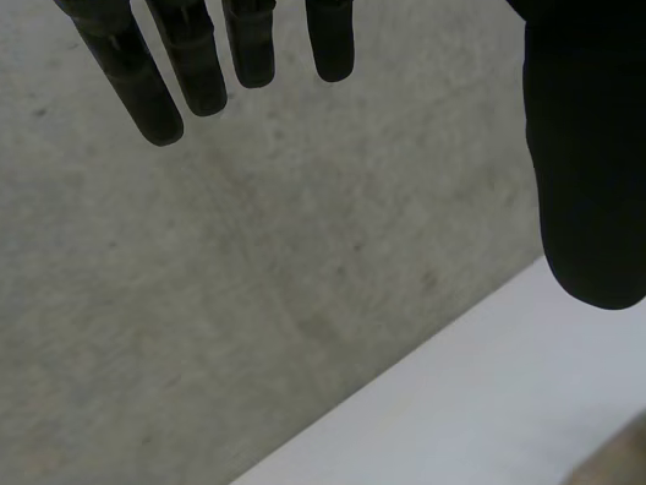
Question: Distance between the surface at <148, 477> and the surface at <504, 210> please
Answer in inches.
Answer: 24.4 inches

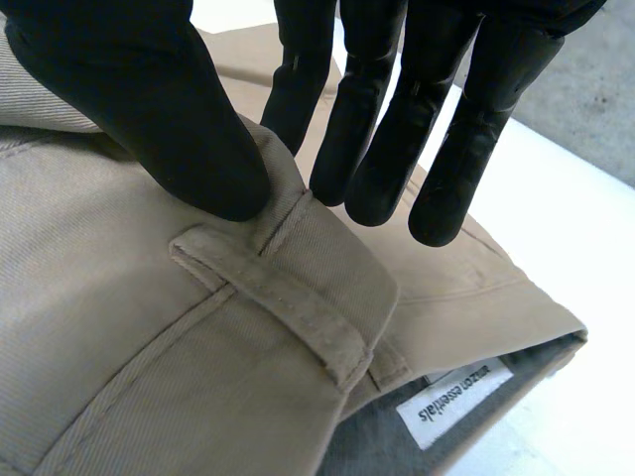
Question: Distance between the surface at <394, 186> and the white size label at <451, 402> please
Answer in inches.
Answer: 4.0 inches

